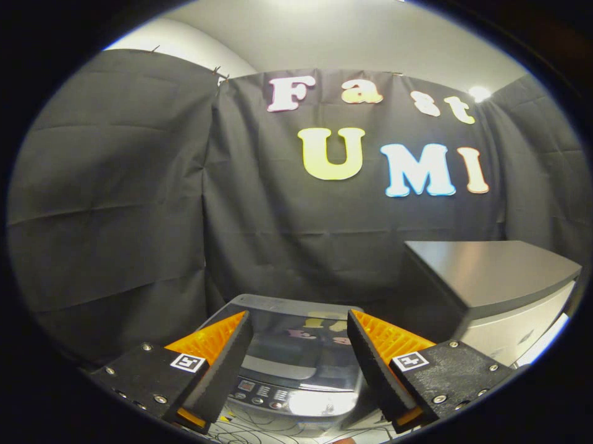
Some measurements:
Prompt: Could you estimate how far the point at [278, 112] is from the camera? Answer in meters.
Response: 0.924 meters

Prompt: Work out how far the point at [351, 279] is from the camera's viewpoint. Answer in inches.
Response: 34.4 inches

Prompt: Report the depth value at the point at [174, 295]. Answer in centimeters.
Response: 68.1 centimeters

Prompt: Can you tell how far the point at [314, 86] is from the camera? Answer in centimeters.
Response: 91.2 centimeters

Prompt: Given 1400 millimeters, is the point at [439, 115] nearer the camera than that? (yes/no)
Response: yes

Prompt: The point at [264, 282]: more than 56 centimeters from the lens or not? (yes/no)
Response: yes

